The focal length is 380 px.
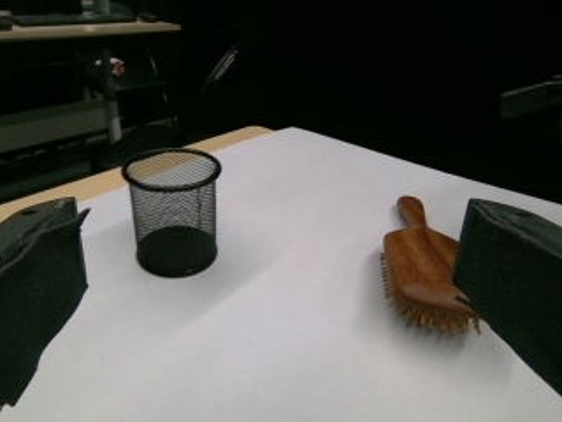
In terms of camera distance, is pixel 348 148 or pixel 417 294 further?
pixel 348 148

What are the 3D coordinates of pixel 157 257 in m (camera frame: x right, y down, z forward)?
(-0.116, 0.044, 0.348)

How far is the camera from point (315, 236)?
44.3 cm

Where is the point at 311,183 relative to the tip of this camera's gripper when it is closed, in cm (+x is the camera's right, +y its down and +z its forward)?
(4.4, -4.1, 44.6)

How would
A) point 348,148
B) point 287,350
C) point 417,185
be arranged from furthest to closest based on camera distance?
1. point 348,148
2. point 417,185
3. point 287,350

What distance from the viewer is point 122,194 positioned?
484 millimetres

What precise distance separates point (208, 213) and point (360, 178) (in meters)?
0.311

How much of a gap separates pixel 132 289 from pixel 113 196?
0.614 ft

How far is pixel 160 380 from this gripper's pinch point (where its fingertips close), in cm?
21.0

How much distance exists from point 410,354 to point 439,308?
0.046 m

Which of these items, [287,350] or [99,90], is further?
[99,90]

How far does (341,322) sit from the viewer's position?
0.332m

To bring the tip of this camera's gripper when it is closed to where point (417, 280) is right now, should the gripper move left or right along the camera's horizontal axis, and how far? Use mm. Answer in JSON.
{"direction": "right", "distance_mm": 108}

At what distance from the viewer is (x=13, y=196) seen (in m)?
1.634

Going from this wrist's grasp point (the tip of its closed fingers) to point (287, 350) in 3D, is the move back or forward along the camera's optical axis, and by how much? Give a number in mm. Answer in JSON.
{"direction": "forward", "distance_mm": 188}

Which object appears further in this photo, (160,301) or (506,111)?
(506,111)

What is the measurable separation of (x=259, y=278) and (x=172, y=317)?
0.092 metres

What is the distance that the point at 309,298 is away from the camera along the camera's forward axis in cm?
35.4

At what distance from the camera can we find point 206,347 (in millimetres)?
294

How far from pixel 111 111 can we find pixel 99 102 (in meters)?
0.069

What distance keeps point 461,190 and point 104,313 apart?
0.509 metres

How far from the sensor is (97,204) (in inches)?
17.93

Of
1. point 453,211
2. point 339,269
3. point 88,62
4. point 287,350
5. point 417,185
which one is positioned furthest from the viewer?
point 88,62

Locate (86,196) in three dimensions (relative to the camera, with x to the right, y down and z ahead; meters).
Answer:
(-0.272, -0.021, 0.509)

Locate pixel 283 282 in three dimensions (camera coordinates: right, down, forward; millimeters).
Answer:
(2, 68, 368)

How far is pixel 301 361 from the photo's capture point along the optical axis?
29.3cm

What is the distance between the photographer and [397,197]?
54.3 cm
